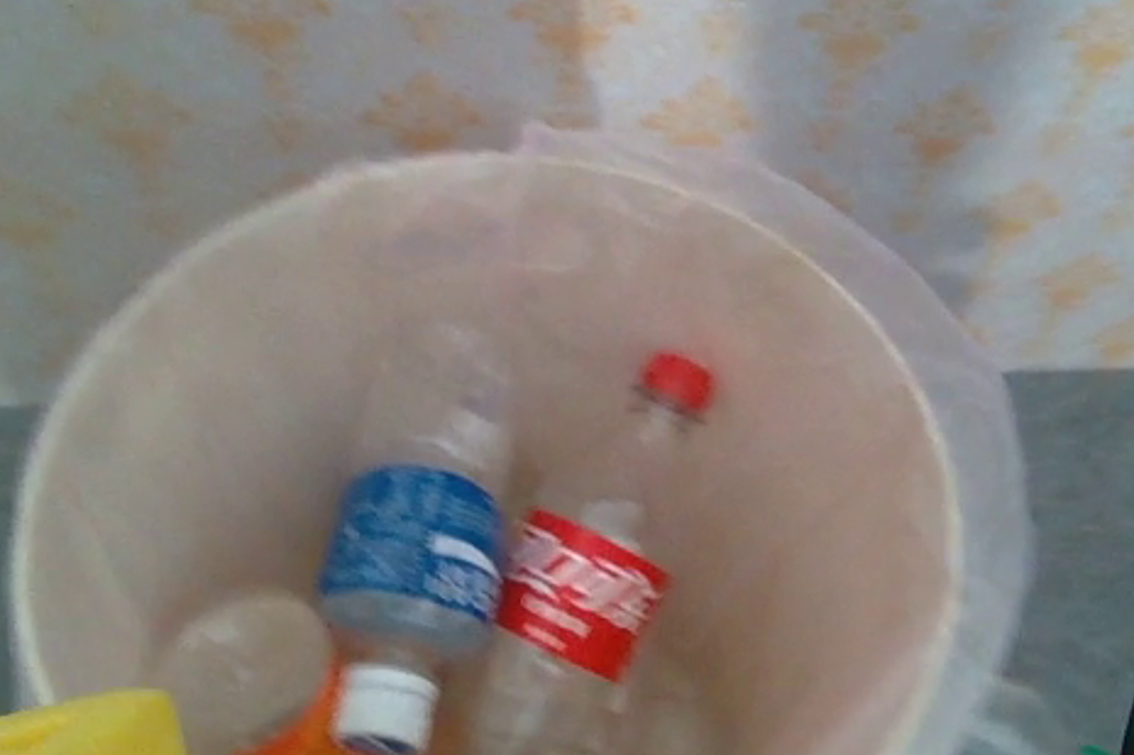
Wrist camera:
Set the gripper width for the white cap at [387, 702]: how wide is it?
2.9 centimeters
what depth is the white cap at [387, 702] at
30.9 centimeters
